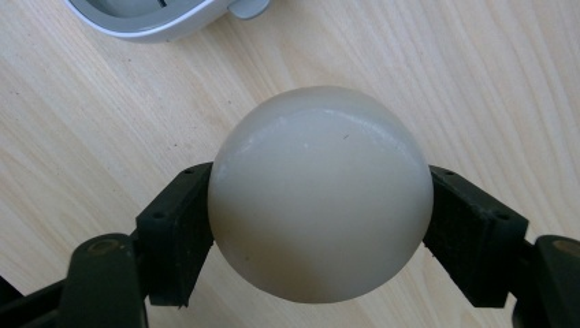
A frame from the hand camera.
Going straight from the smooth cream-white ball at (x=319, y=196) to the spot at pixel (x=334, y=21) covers 13.1 cm.
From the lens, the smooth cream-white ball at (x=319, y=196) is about 7.7 cm away.
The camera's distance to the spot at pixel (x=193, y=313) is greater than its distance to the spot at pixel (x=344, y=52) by 4.4 cm.
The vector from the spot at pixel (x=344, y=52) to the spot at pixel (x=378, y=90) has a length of 3.1 cm.
